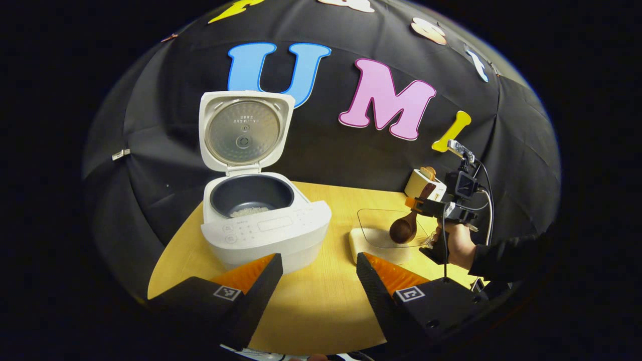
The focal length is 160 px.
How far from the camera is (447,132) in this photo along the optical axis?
54.3 cm

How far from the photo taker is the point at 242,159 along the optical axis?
403mm

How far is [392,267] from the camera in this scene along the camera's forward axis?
0.344 ft

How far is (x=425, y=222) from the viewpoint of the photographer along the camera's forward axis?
609 mm

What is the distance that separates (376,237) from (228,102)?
1.876 feet

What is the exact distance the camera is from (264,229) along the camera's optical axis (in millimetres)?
211

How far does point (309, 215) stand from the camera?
263mm

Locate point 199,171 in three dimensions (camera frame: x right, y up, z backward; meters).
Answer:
(-0.547, 0.067, -0.576)

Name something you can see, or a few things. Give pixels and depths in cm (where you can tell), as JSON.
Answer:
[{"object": "table", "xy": [321, 301], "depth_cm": 25.5}, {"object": "dark inner pot", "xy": [250, 195], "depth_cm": 44.3}, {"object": "rice cooker", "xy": [263, 220], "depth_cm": 22.6}, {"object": "clear glass container", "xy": [384, 226]}]

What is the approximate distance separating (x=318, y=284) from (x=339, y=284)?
0.051 m

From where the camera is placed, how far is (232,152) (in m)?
0.372

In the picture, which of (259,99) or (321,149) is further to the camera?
(321,149)

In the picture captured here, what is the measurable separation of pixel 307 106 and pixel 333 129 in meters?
0.130

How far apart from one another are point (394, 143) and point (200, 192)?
0.920m

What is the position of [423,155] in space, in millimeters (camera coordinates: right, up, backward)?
(482, 156, -638)

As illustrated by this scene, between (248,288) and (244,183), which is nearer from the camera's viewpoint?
(248,288)

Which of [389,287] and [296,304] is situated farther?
[296,304]

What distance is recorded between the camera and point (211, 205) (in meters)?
0.275
